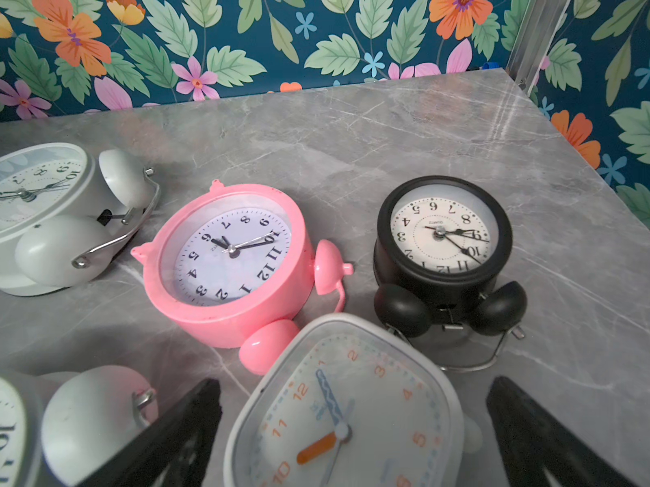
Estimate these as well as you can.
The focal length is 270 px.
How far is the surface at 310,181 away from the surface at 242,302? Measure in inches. 5.7
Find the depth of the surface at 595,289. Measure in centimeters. 17.4
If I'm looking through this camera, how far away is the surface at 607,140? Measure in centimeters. 28.0
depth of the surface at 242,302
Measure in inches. 6.3
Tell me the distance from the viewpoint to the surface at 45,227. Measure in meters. 0.203
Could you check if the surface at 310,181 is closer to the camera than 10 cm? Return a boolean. False
